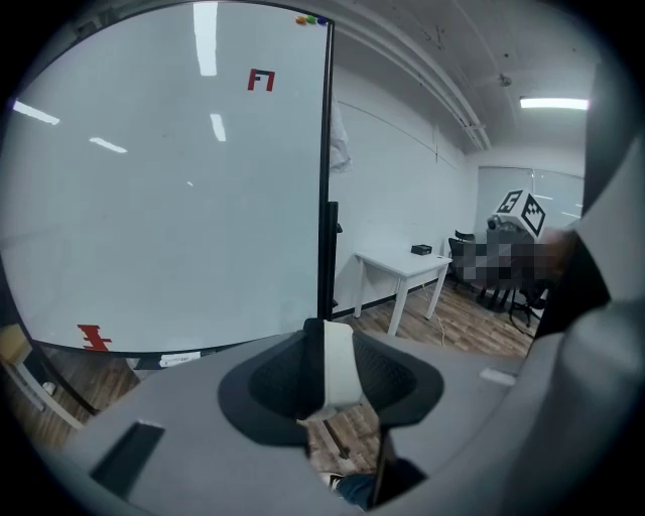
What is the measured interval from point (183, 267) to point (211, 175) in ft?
0.564

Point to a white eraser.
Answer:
(339,368)

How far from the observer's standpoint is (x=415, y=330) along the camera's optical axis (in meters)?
1.454

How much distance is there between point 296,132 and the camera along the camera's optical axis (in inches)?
9.60

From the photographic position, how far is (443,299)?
1972 millimetres

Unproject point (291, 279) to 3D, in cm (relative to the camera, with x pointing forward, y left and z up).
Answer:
(32.8, 7.2, -5.1)

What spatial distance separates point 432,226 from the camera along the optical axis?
2045 millimetres

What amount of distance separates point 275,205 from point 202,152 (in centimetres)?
16.3

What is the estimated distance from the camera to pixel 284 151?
0.810 ft

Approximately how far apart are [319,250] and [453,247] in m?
2.997

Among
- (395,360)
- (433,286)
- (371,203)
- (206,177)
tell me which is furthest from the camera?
(433,286)

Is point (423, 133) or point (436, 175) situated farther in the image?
point (436, 175)

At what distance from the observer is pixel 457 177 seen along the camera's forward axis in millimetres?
2116

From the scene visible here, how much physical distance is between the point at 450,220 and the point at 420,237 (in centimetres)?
105.9

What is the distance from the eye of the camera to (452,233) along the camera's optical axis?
7.840ft

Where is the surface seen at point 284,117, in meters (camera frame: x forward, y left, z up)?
(0.224, 0.076, 0.265)

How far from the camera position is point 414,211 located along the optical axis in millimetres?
1772

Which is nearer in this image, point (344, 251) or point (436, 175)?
point (344, 251)
